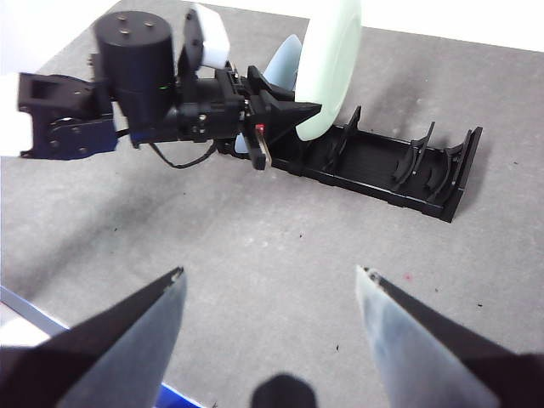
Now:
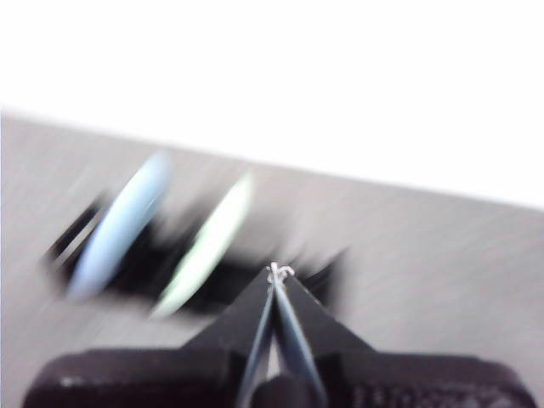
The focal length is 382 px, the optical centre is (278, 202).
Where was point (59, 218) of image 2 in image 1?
hidden
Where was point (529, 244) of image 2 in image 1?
out of view
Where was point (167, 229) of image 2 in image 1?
hidden
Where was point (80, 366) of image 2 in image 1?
on the gripper
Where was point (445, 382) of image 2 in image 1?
on the gripper
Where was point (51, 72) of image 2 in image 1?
out of view
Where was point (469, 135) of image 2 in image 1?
out of view
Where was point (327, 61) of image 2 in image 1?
out of view
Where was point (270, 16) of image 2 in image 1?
out of view
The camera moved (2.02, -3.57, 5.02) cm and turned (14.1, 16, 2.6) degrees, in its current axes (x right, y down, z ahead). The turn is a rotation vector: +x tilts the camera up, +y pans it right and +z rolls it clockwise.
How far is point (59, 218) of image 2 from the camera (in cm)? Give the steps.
Same point in image 1: hidden, so can't triangulate
Depth by eye ≈ 66.8 cm
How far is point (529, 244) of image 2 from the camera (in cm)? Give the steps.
Same point in image 1: out of view, so can't triangulate
Depth by eye ≈ 66.8 cm
